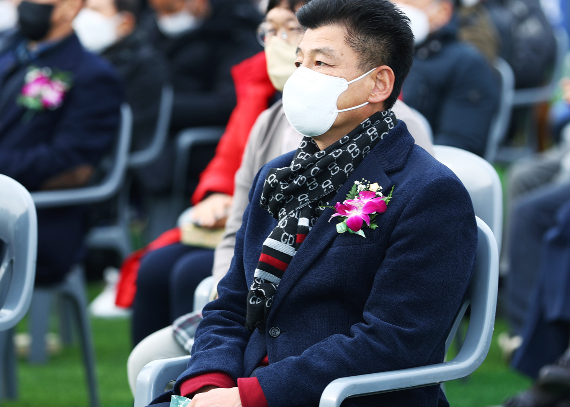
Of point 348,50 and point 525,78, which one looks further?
point 525,78

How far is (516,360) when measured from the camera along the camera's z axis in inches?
365

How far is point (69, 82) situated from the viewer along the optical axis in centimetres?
998

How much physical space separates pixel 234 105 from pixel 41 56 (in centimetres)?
320

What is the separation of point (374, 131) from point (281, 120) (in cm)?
185

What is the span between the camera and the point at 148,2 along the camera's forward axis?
16.6 m

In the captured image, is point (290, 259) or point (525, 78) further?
point (525, 78)

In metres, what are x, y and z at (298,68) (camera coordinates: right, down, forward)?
(0.03, -0.33, 5.41)

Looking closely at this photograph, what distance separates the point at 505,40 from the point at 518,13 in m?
0.93

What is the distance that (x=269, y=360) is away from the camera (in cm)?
511

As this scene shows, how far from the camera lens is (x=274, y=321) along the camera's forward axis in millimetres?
5168

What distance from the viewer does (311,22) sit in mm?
5383

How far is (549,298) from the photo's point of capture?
903 cm

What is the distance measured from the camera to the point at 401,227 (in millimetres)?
4877

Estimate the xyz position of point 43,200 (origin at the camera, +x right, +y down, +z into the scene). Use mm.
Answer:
(-1036, -13, 9445)

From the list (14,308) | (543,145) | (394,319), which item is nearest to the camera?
(394,319)

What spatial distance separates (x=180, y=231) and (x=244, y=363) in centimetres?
298

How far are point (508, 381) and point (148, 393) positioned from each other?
5.17m

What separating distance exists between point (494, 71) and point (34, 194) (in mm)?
3306

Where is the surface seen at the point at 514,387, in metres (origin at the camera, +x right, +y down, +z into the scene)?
(1.06, 0.85, 10.15)

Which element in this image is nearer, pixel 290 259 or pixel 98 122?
pixel 290 259

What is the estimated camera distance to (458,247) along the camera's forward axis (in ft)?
16.1

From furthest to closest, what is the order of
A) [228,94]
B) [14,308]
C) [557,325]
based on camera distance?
[228,94] → [557,325] → [14,308]
